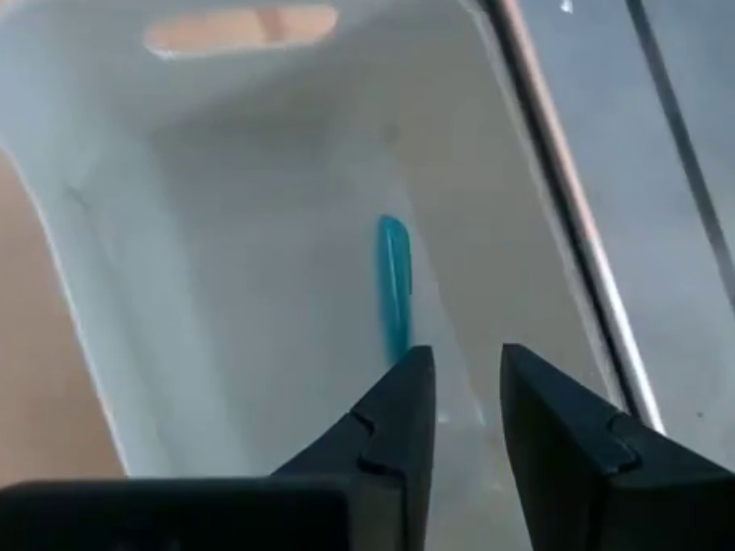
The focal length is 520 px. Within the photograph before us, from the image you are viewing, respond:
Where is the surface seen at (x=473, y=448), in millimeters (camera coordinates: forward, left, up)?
(227, -47, -77)

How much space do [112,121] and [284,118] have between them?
0.208 feet

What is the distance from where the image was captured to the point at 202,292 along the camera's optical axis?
0.207 meters

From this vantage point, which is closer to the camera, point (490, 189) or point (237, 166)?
point (490, 189)

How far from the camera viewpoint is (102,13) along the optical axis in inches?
5.37

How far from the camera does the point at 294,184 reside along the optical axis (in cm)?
22.5

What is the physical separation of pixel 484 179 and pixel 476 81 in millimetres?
34

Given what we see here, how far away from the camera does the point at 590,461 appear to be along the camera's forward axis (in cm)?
5.9

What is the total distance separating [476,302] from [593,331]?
5.6 centimetres

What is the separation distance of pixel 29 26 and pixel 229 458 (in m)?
0.146

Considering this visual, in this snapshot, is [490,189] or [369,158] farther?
[369,158]

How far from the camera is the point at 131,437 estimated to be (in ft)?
0.606

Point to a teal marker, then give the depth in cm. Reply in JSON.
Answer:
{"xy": [392, 300], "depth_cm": 22.7}

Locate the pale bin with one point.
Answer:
(89,276)

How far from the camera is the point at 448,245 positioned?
220 millimetres

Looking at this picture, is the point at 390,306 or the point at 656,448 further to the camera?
the point at 390,306

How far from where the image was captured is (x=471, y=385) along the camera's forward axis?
0.232 m

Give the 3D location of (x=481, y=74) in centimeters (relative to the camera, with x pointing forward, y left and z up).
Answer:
(17.0, -3.8, 6.6)

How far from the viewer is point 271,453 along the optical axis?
0.205m
